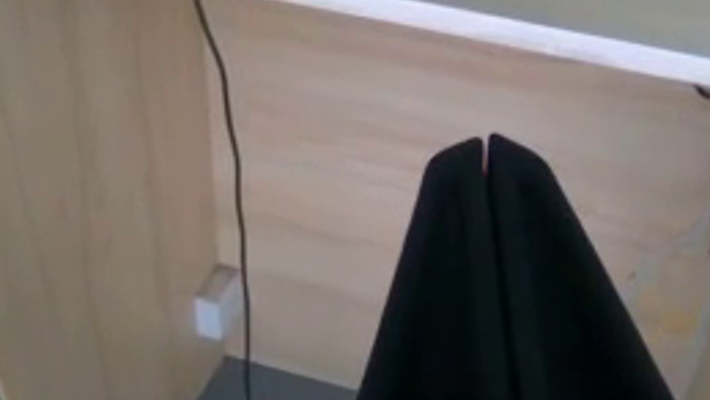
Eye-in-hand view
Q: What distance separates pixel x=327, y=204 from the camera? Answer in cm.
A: 131.2 cm.
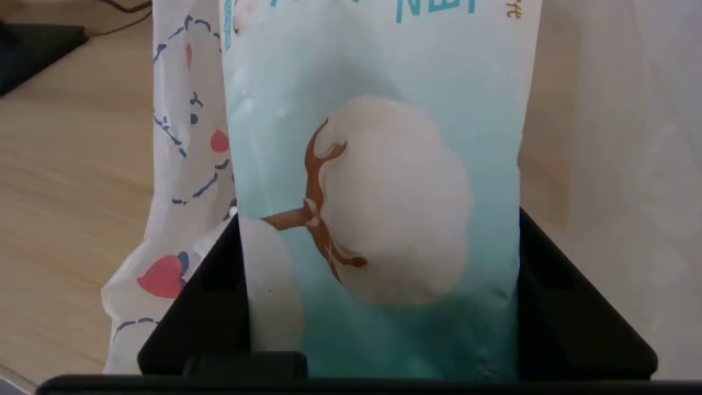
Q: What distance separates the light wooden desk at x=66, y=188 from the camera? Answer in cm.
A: 26.6 cm.
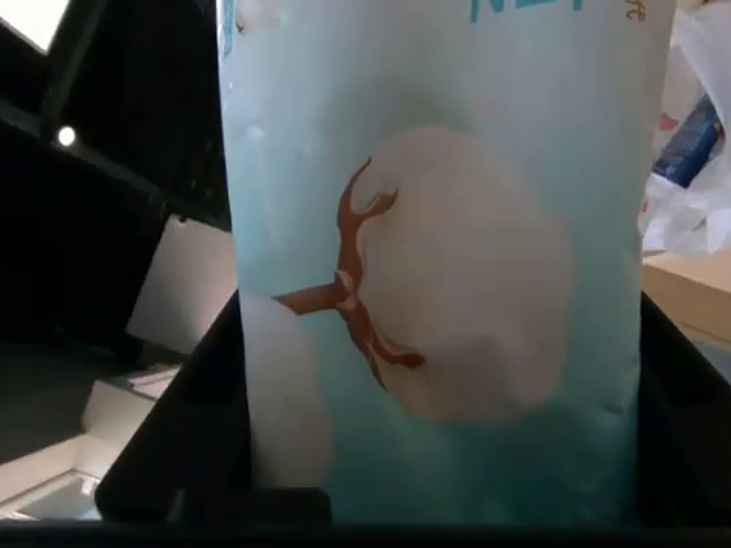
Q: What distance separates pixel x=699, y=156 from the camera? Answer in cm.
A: 60.9 cm.
